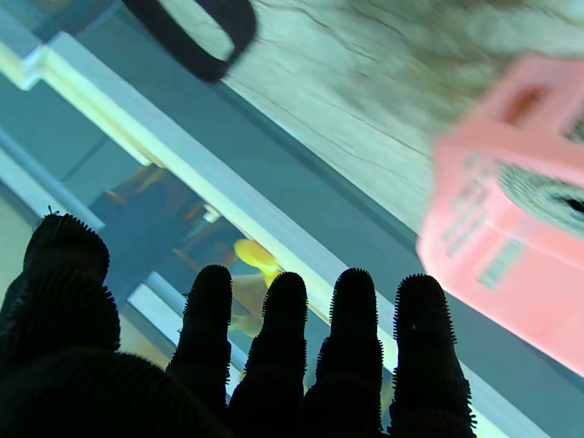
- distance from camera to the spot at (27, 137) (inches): 16
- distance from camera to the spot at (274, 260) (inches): 15
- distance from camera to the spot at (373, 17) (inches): 7
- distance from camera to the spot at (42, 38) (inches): 17
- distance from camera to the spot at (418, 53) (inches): 7
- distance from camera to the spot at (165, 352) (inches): 14
